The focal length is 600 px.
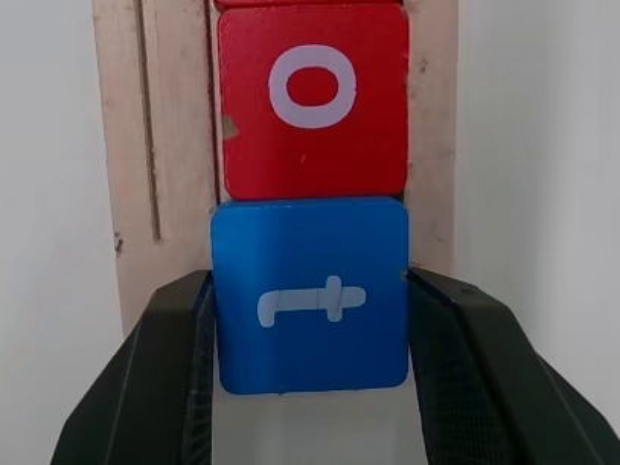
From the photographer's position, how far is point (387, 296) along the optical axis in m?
0.094

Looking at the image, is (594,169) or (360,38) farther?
(594,169)

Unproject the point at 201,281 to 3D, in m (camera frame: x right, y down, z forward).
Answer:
(-0.016, 0.007, 0.090)

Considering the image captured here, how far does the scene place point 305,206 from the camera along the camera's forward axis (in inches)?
3.56

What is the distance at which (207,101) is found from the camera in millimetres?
105

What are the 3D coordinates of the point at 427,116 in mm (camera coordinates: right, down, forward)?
(21, -21, 112)

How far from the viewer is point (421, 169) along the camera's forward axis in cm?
11.3

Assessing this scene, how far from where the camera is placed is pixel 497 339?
0.074 m

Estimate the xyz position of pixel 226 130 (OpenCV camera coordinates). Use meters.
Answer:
(-0.013, -0.016, 0.091)

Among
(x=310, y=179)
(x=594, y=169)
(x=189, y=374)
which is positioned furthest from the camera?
(x=594, y=169)

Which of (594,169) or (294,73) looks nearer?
(294,73)

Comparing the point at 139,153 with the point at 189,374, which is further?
the point at 139,153

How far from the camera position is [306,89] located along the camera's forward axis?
9.2 centimetres

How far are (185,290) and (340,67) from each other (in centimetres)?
4.1

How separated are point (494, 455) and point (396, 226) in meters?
0.037

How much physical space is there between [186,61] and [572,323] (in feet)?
0.367

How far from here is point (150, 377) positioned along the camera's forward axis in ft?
0.221

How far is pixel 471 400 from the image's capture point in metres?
0.072

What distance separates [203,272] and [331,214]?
22mm

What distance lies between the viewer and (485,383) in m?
0.069

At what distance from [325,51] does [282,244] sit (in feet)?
0.100

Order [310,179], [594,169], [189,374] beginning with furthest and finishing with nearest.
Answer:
[594,169] → [310,179] → [189,374]
